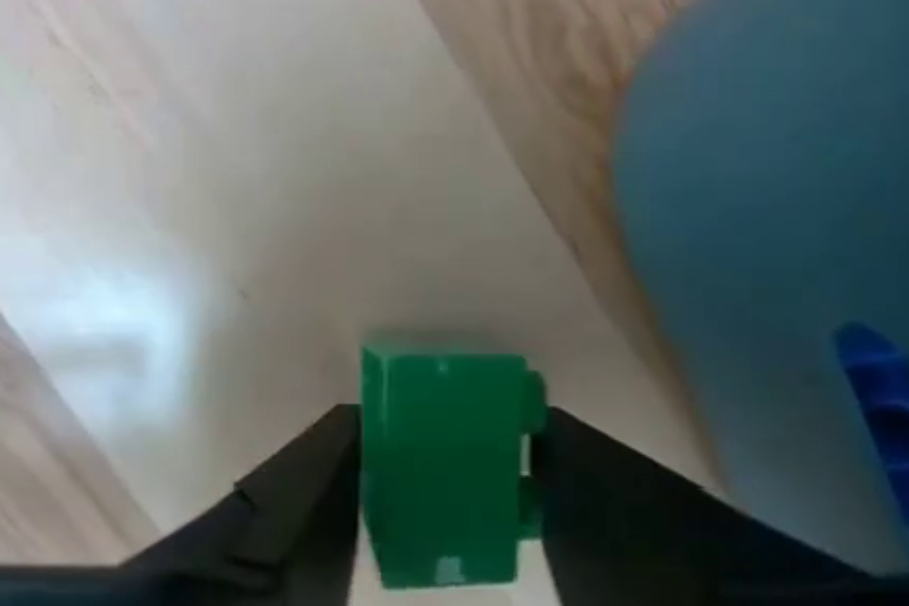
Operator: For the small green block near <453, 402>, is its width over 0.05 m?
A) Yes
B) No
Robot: B)
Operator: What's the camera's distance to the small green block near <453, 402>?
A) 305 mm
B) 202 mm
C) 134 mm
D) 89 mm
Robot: D)
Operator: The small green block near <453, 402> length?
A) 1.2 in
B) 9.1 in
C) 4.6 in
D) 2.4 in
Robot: A)
